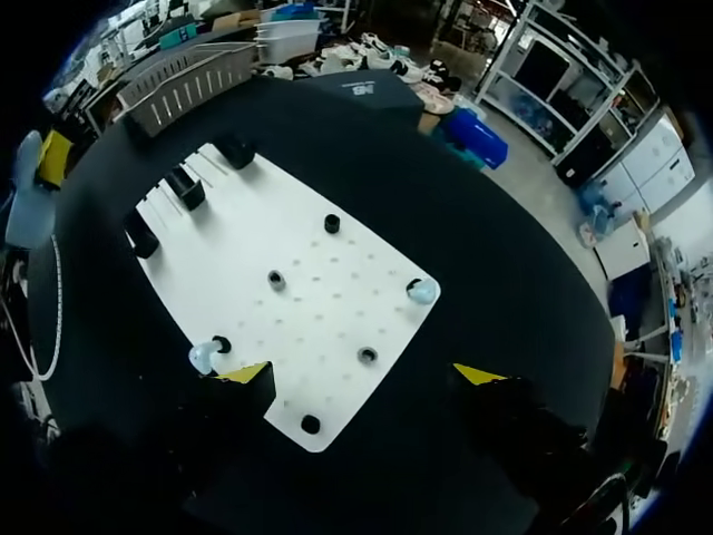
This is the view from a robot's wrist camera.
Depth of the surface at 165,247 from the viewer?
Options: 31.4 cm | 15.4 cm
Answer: 15.4 cm
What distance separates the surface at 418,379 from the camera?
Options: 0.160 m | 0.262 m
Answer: 0.160 m
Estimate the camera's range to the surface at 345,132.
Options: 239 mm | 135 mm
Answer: 239 mm
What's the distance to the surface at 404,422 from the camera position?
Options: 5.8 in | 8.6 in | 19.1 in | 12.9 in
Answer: 5.8 in
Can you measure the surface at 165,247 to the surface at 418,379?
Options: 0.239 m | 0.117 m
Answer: 0.239 m
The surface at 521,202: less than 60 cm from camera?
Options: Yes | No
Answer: No
